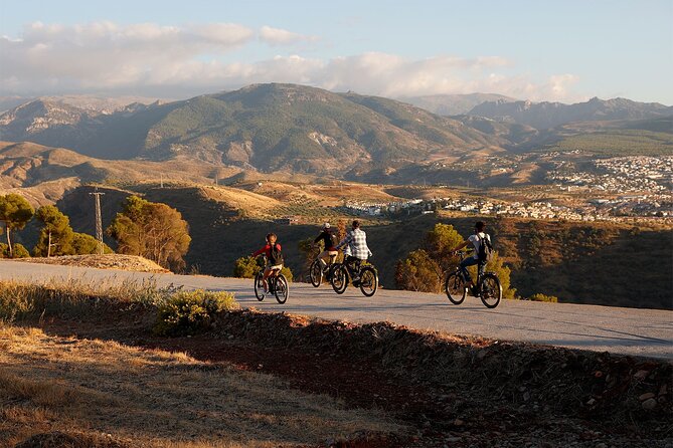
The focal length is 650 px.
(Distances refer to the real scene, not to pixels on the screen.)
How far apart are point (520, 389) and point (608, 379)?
1150 millimetres

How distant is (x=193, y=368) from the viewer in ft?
35.7

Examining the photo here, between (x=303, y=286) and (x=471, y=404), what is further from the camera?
(x=303, y=286)

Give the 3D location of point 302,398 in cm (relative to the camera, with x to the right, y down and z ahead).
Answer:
(-48, 245, 917)

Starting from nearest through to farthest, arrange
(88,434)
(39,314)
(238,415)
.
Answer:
(88,434)
(238,415)
(39,314)

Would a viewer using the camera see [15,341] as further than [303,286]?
No

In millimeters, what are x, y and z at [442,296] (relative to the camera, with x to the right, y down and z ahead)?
(2787, 1924, 17266)

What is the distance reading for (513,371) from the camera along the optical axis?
30.7ft

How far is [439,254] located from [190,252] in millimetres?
44504

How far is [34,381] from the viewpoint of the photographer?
902cm

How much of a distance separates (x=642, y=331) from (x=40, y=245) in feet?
136

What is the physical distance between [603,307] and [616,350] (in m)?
5.63

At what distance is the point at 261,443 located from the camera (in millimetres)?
6996

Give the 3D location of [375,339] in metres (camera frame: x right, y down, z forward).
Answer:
(0.69, 2.03, 11.52)

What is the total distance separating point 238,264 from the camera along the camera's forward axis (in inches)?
1542

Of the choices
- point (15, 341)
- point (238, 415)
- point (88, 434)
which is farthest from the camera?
point (15, 341)

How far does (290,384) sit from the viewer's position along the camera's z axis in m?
10.1

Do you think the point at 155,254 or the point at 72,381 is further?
the point at 155,254

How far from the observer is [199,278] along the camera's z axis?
23641 millimetres

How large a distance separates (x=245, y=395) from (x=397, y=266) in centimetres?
2463

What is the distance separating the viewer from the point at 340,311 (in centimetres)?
1426

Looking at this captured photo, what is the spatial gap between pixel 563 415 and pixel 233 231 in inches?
2828

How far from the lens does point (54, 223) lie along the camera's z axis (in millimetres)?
43375
